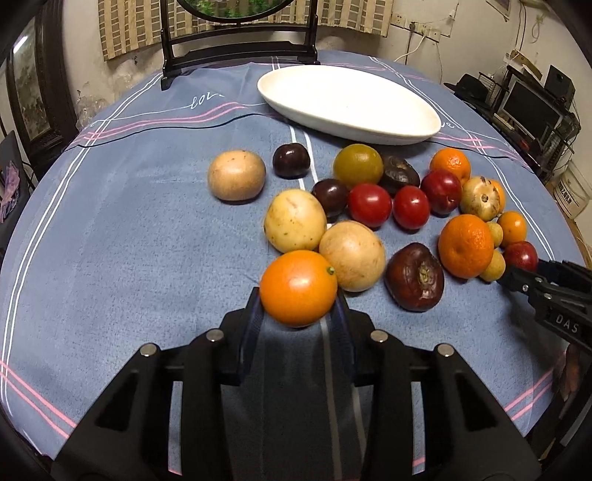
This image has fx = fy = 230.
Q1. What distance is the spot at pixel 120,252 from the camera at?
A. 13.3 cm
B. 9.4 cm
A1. A

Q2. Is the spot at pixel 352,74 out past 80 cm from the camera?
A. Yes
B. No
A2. B

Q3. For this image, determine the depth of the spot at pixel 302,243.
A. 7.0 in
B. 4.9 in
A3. B

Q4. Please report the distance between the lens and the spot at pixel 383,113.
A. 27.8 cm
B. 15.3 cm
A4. A

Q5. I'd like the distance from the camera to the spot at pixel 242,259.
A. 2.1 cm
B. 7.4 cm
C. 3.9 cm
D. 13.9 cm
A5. D

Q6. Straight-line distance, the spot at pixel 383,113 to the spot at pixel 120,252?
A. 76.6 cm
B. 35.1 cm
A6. B

